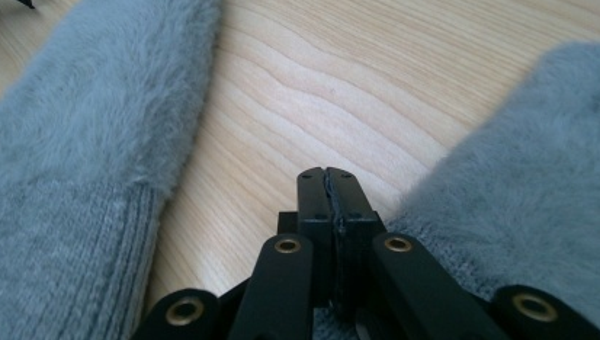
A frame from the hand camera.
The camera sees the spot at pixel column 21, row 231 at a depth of 109 millimetres.
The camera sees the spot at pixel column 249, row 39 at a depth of 173 millimetres.
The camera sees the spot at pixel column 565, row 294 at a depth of 85 millimetres.
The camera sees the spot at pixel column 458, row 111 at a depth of 137 millimetres.
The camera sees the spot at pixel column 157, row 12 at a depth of 146 millimetres.
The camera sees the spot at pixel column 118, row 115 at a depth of 123 millimetres.
